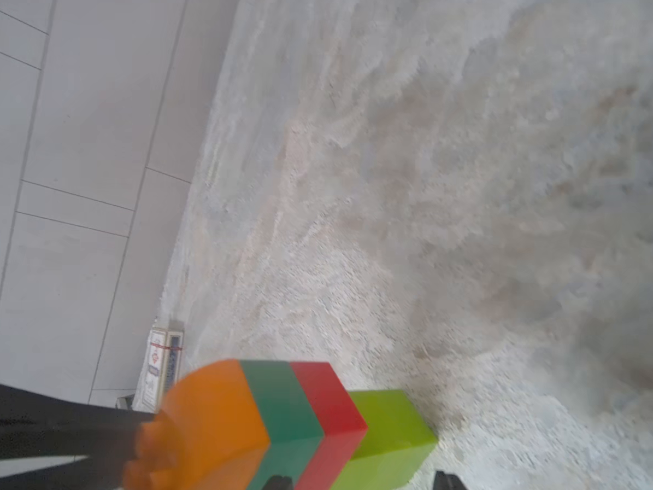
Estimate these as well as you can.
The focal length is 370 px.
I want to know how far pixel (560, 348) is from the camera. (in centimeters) Pixel (560, 348) sits 13 centimeters from the camera.
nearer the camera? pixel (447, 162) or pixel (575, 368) Of pixel (575, 368) and pixel (447, 162), the one nearer the lens is pixel (575, 368).
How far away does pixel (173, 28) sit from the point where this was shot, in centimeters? In this image, the depth of pixel (173, 28) is roughly 54 centimeters.
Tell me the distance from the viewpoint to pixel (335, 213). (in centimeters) Pixel (335, 213) has a depth from the camera of 26 centimeters.
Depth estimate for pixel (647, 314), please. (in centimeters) Looking through the camera, pixel (647, 314) is about 11 centimeters away.
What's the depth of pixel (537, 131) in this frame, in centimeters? The distance from the camera to pixel (537, 131) is 16 centimeters.
